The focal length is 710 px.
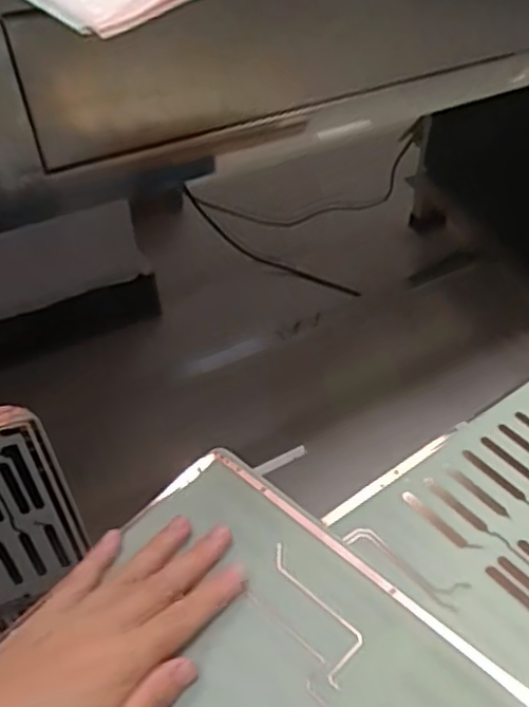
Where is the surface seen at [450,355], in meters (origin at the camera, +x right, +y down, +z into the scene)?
(0.338, 0.007, 1.265)

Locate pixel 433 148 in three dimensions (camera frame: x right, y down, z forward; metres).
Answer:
(0.343, -0.393, 1.470)

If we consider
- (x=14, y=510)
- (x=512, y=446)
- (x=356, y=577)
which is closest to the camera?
(x=356, y=577)

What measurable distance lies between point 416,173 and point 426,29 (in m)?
0.925

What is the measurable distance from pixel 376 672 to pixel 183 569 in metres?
0.118

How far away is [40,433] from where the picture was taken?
1.755 ft

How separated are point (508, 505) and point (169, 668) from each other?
231mm

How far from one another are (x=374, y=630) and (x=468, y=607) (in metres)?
0.072

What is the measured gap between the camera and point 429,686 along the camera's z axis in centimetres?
31.7

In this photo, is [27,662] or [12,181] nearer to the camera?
[27,662]

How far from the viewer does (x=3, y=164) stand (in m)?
0.487

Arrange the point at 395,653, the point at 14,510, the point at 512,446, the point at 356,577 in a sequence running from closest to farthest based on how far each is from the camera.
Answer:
1. the point at 395,653
2. the point at 356,577
3. the point at 512,446
4. the point at 14,510

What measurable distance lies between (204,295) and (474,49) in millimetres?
860

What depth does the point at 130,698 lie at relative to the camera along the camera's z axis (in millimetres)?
323

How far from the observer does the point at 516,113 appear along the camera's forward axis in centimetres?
141.2

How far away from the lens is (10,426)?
20.55 inches

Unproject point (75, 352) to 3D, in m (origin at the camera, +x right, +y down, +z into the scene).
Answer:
(-0.320, 0.011, 1.317)

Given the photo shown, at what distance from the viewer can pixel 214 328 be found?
54.39 inches

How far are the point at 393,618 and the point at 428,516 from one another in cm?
9.8

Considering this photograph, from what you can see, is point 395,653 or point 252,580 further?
point 252,580

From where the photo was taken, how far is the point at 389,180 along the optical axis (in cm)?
151.9

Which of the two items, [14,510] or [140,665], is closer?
[140,665]

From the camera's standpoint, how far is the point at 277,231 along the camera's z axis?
1504 millimetres
